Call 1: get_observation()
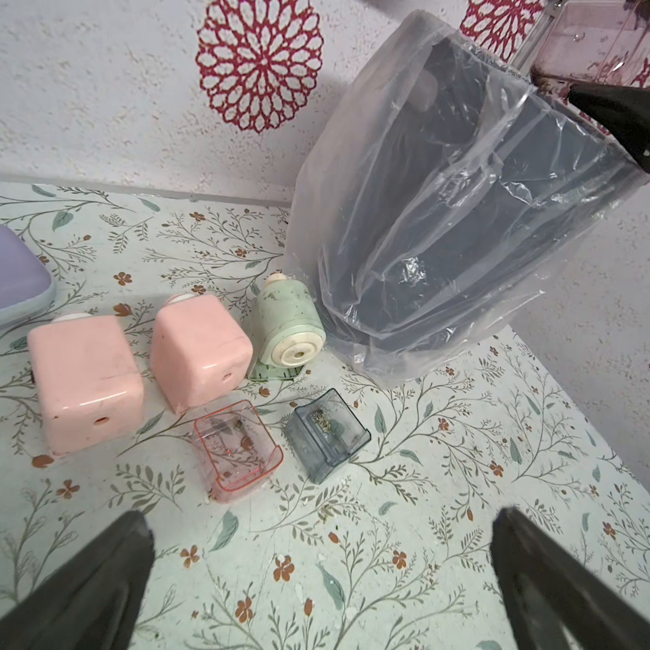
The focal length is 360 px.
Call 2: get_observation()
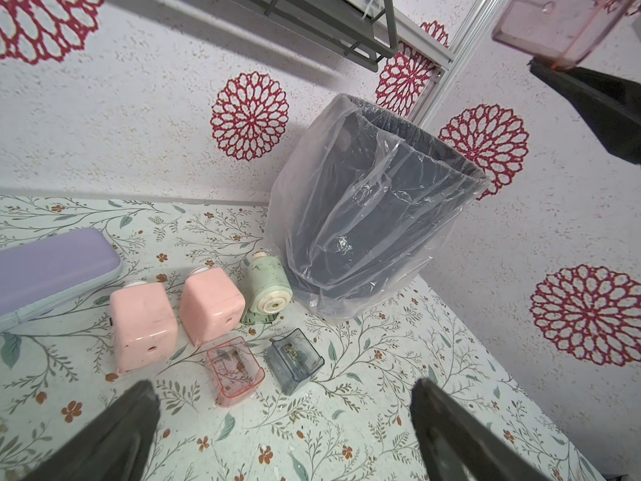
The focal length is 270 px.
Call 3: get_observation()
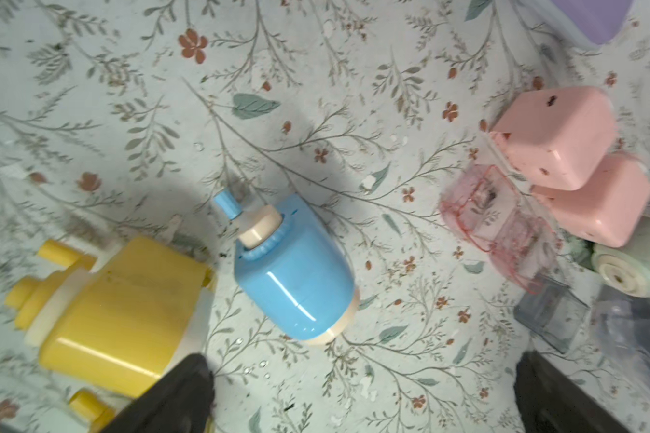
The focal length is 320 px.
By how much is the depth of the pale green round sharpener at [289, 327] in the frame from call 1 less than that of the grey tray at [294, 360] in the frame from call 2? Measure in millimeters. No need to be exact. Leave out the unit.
70
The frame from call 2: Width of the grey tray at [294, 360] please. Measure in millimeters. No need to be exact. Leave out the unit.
68
